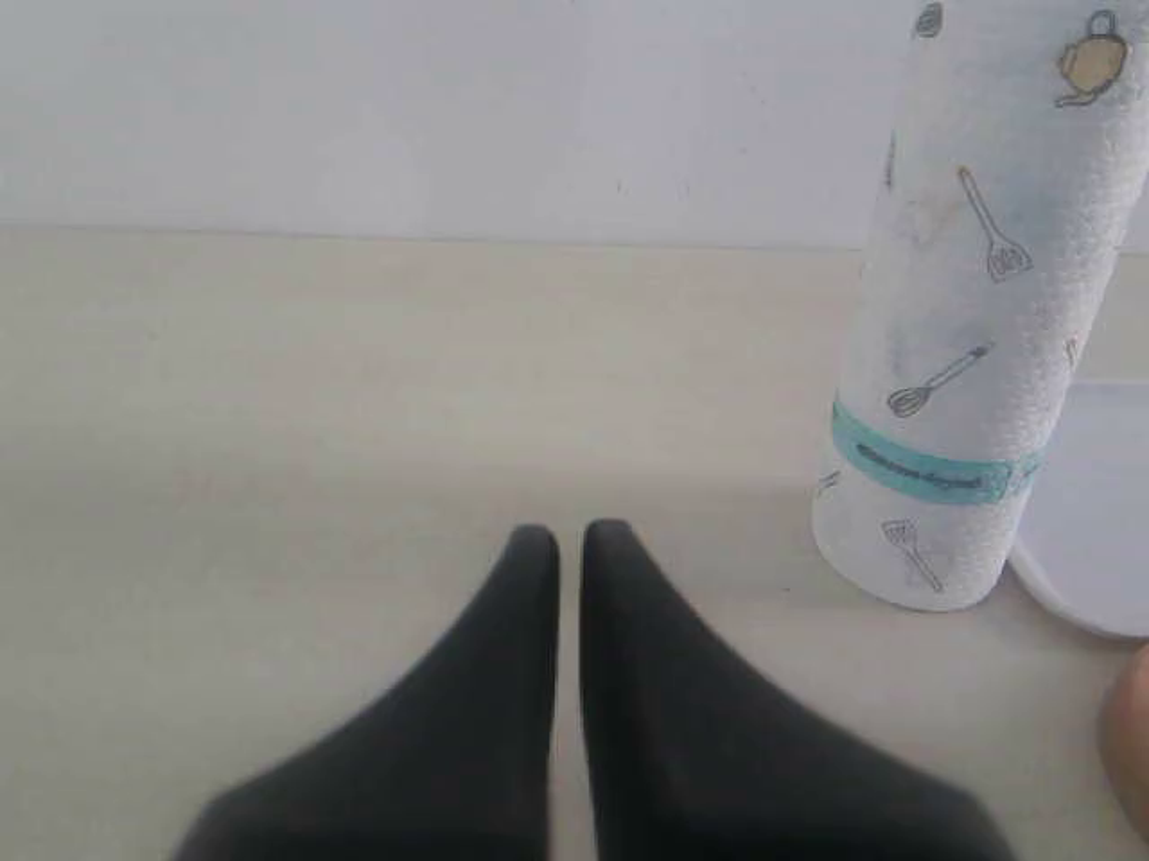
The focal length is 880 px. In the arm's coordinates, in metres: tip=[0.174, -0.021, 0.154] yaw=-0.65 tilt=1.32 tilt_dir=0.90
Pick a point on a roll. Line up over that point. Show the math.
Roll: pixel (970, 323)
Where the gripper would land: below the picture
Offset right in the picture ≈ 0.138 m
Offset up in the picture ≈ 0.182 m
Picture right, in the arm's axes = (cos(yaw), sin(yaw)) = (cos(-0.65), sin(-0.65)) = (0.796, -0.605)
Picture up, in the arm's axes = (-sin(yaw), cos(yaw)) = (0.605, 0.796)
Move = offset right · picture right + offset up · picture up = 0.138 · (0.796, -0.605) + 0.182 · (0.605, 0.796) = (0.220, 0.061) m
Target = tip + move = (0.174, -0.021) + (0.220, 0.061) = (0.394, 0.040) m
Length of the move = √(0.220² + 0.061²) = 0.228 m
Already lined up (within 0.02 m)? 0.228 ≥ 0.02, so no
